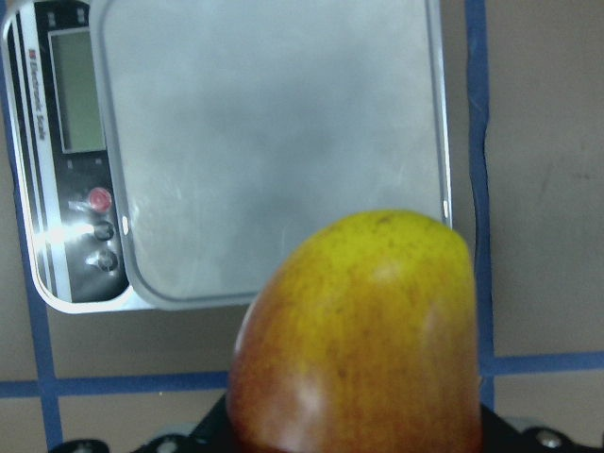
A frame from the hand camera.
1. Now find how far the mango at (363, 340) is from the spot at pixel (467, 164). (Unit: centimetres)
That's roughly 14.5 cm.
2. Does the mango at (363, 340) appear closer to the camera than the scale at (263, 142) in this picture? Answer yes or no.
yes
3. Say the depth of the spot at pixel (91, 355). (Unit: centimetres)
I'd estimate 24.1 cm.
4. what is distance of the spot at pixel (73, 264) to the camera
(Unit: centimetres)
The spot at pixel (73, 264) sits about 21.4 cm away.
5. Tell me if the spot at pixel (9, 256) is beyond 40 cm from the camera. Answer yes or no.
no
